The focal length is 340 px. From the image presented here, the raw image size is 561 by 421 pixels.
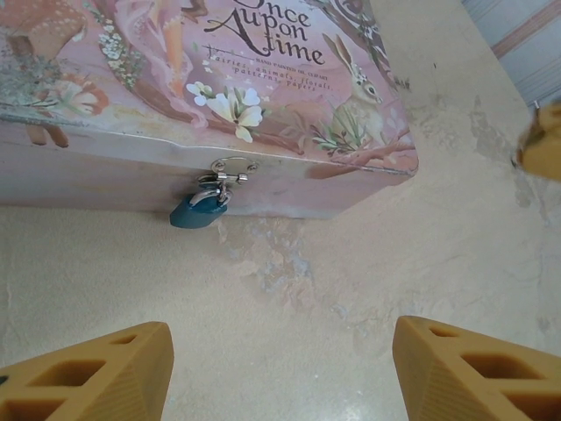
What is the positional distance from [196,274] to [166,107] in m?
0.11

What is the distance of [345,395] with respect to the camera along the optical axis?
0.23m

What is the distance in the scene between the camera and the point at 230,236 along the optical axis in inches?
9.00

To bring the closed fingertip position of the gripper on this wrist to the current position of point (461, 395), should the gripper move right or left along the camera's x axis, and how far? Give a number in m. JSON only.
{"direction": "right", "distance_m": 0.033}

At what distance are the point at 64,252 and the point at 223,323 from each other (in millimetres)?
96

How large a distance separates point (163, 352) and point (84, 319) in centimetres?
11.0

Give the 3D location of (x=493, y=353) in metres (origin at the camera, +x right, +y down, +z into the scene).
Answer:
(0.045, 0.030, 0.070)

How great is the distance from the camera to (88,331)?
17.2 cm

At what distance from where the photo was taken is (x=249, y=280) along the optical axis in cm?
22.4

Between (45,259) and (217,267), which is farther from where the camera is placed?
(217,267)

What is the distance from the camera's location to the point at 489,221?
38.8cm

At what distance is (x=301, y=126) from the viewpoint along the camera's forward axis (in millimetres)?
176

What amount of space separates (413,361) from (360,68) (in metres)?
0.19

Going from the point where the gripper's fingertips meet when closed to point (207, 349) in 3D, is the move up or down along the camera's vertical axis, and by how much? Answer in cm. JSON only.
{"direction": "down", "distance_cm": 4.7}

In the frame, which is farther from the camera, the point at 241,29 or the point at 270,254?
the point at 270,254

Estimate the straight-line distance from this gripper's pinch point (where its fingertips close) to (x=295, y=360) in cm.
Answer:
14.0

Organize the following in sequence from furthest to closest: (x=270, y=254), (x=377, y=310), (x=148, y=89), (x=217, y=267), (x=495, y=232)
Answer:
(x=495, y=232) > (x=377, y=310) > (x=270, y=254) > (x=217, y=267) > (x=148, y=89)

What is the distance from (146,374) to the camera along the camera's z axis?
78 mm

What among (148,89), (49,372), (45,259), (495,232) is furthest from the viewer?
(495,232)

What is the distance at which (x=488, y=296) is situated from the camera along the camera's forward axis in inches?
13.26

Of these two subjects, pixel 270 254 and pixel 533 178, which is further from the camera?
pixel 533 178

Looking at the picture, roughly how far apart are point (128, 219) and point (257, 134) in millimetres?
98

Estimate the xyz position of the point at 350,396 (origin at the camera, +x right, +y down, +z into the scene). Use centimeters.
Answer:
(4.9, 12.6, 22.8)

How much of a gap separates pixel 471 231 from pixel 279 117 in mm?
290

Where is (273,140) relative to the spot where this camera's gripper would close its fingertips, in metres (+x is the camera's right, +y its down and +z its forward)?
(-0.003, -0.066, 0.070)

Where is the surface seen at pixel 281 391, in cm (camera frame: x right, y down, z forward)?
(0.3, 11.2, 20.7)

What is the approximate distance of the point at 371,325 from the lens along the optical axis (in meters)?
0.26
